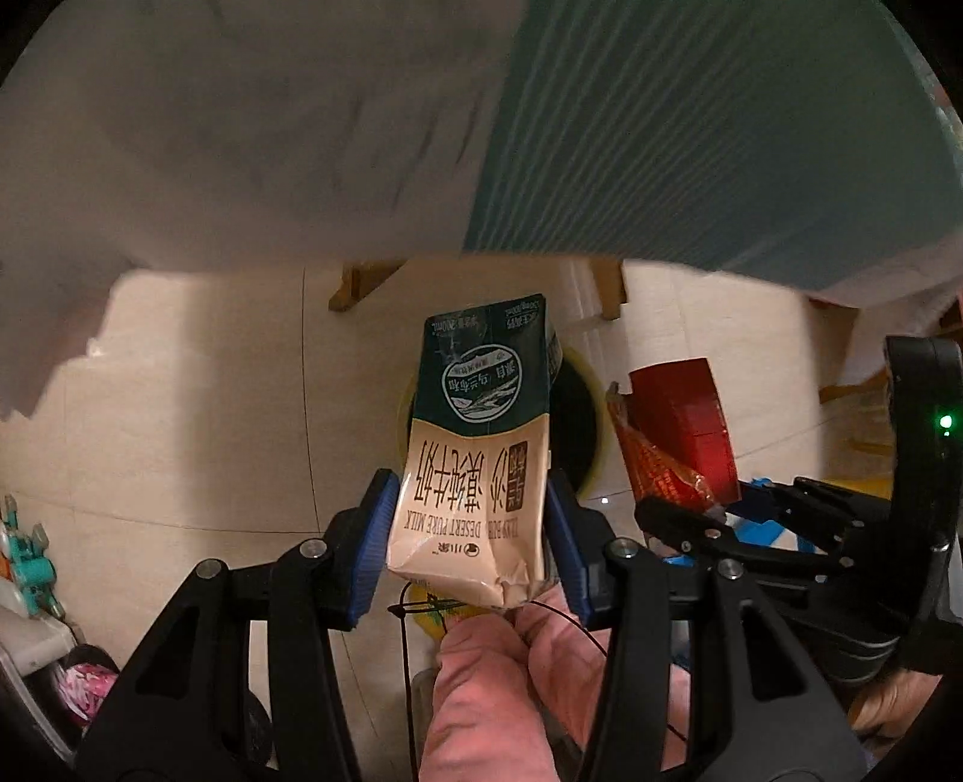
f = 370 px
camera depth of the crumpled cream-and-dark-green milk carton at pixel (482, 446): 0.110m.
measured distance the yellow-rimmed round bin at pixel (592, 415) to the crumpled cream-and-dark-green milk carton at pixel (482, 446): 0.330m.
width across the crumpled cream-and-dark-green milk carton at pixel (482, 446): 0.044m.
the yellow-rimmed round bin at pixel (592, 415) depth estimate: 0.411m.
